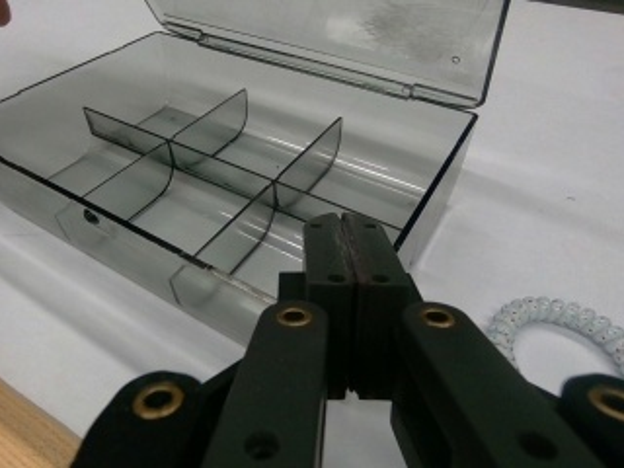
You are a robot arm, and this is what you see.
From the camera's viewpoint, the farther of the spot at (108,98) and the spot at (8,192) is the spot at (108,98).
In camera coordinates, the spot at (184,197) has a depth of 199 millimetres.
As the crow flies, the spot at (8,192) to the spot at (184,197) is 70 millimetres.
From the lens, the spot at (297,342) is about 65 millimetres away.
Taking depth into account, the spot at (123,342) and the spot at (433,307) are 116 millimetres apart.
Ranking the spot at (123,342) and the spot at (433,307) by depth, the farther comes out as the spot at (123,342).
